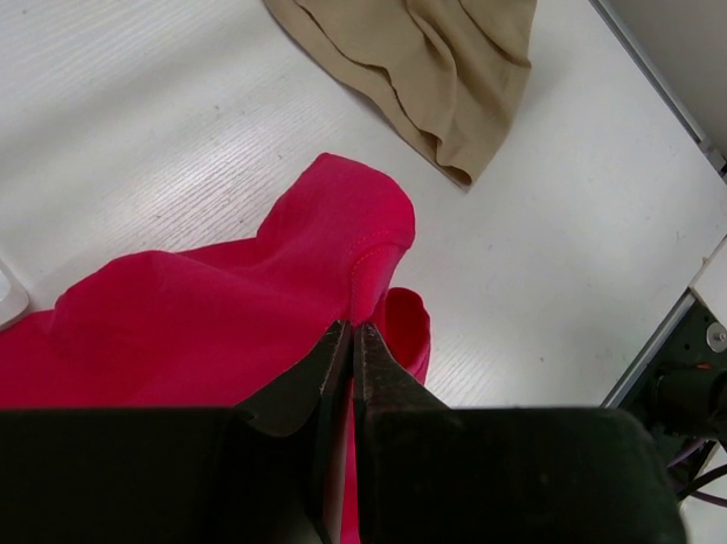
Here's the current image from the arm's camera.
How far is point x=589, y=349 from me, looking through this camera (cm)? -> 41.7 cm
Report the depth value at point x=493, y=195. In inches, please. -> 16.1 in
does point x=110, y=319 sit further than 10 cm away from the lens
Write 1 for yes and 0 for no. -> 1
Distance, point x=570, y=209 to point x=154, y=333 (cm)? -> 37.2 cm
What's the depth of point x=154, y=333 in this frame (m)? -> 0.288 m
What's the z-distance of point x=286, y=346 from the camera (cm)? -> 28.0 cm
